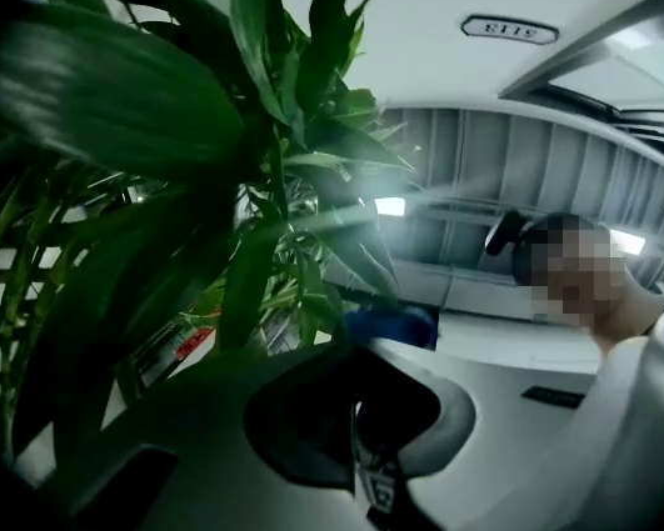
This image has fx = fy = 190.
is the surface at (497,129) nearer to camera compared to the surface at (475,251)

yes

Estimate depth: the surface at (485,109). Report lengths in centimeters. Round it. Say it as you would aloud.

ninety-five centimetres

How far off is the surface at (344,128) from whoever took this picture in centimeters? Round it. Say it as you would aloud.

twenty-one centimetres

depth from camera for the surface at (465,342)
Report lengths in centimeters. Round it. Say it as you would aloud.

one hundred ninety-nine centimetres

